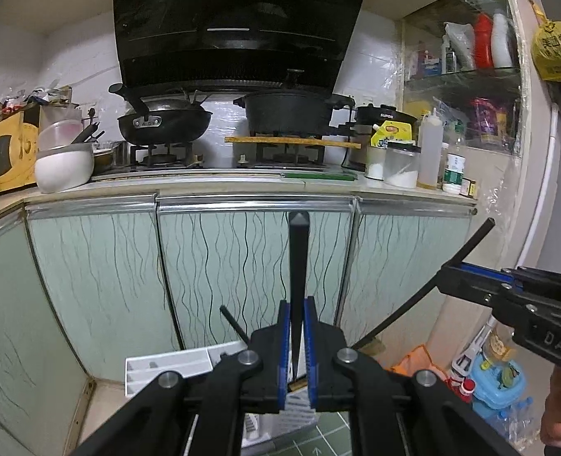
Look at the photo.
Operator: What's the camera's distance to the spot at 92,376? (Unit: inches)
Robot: 25.1
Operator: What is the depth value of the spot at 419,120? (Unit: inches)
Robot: 31.4
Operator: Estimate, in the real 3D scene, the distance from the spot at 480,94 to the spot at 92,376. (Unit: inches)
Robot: 68.7
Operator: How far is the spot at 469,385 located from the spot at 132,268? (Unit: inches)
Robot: 37.8
